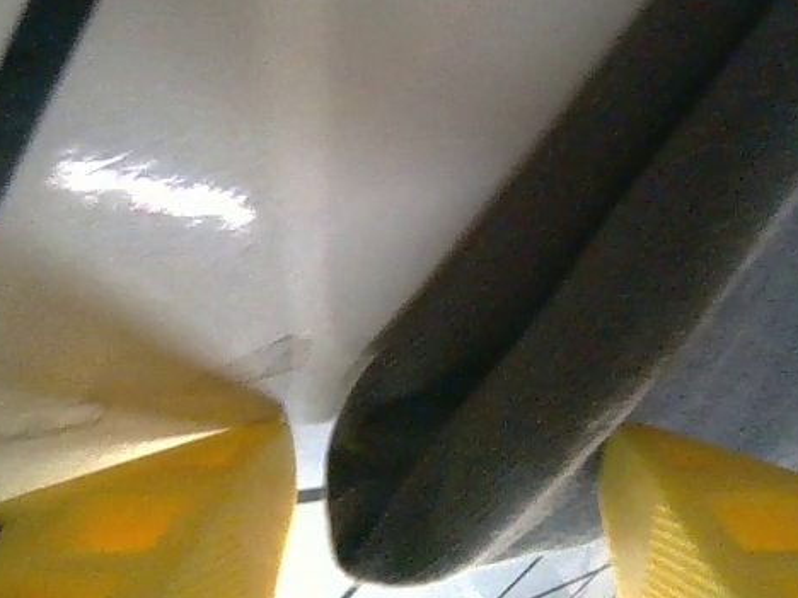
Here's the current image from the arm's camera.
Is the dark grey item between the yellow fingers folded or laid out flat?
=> The dark grey item looks folded over.
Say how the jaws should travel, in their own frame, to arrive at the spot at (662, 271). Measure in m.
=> Right 0.025 meters, up 0.031 meters, back 0.002 meters.
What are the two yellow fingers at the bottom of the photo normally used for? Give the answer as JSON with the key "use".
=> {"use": "gripping and holding objects"}
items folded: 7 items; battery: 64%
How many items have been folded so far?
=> So far, 7 items have been folded.
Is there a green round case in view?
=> No, there is no green round case in view.
